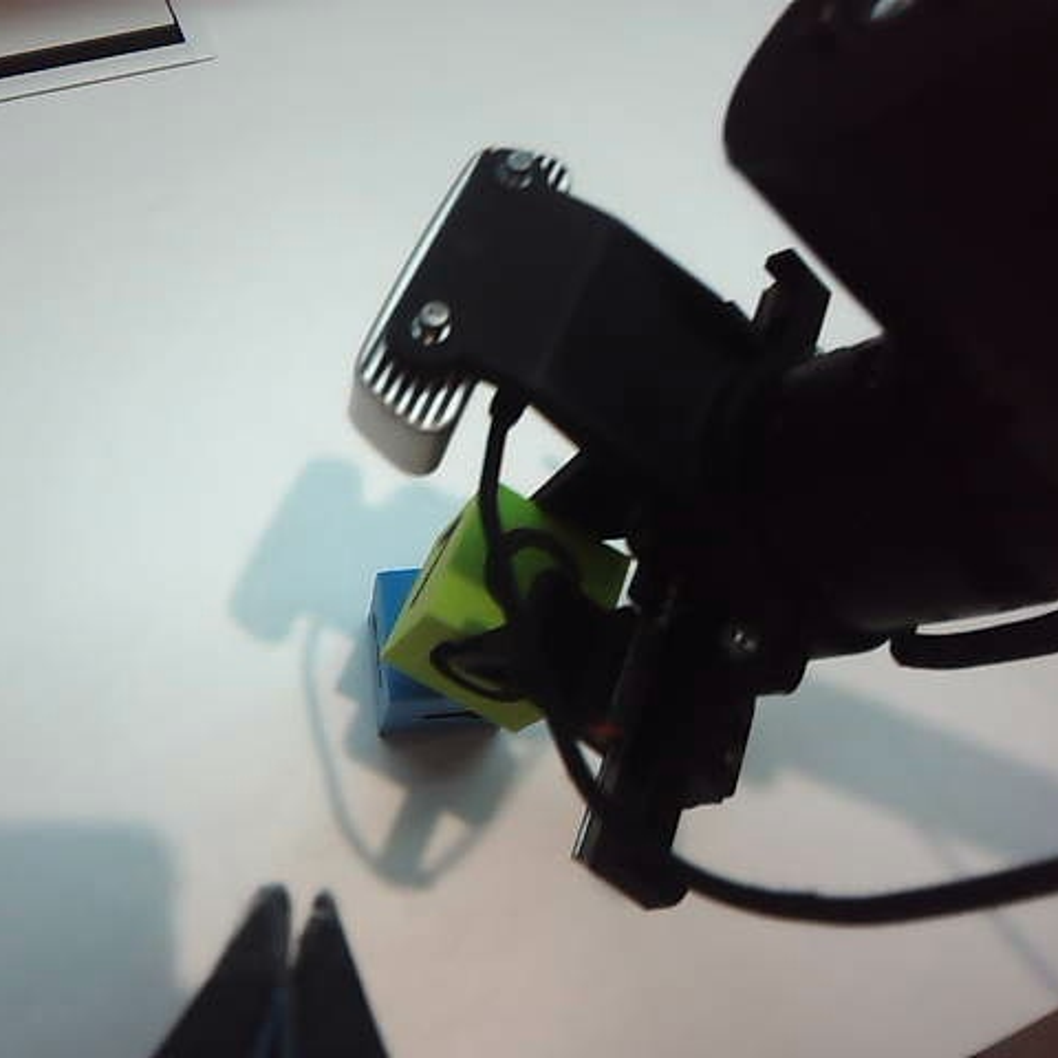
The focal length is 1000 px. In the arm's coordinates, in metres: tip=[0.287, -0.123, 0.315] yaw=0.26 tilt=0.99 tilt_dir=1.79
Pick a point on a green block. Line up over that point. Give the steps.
Green block: pixel (448, 607)
Spot straight below the gripper: (310, 1025)
Offset right in the picture ~ 0.033 m
Offset up in the picture ~ 0.102 m
Picture right, in the arm's axes = (cos(yaw), sin(yaw)) = (cos(0.26), sin(0.26)) = (0.966, 0.257)
Picture up, in the arm's axes = (-sin(yaw), cos(yaw)) = (-0.257, 0.966)
Move = offset right * picture right + offset up * picture up = 0.033 * (0.966, 0.257) + 0.102 * (-0.257, 0.966) = (0.006, 0.107) m
New position = tip + move = (0.287, -0.123) + (0.006, 0.107) = (0.293, -0.016) m
Length of the move = sqrt(0.006**2 + 0.107**2) = 0.107 m
Lined up to begin with (within 0.02 m)? 0.107 >= 0.02, so no
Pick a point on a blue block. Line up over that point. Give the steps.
Blue block: pixel (408, 706)
Spot straight below the gripper: (310, 1025)
Offset right in the picture ~ 0.030 m
Offset up in the picture ~ 0.104 m
Picture right, in the arm's axes = (cos(yaw), sin(yaw)) = (cos(0.26), sin(0.26)) = (0.966, 0.257)
Picture up, in the arm's axes = (-sin(yaw), cos(yaw)) = (-0.257, 0.966)
Move = offset right * picture right + offset up * picture up = 0.030 * (0.966, 0.257) + 0.104 * (-0.257, 0.966) = (0.002, 0.108) m
New position = tip + move = (0.287, -0.123) + (0.002, 0.108) = (0.289, -0.015) m
Length of the move = sqrt(0.002**2 + 0.108**2) = 0.108 m
Lined up to begin with (within 0.02 m)? 0.108 >= 0.02, so no
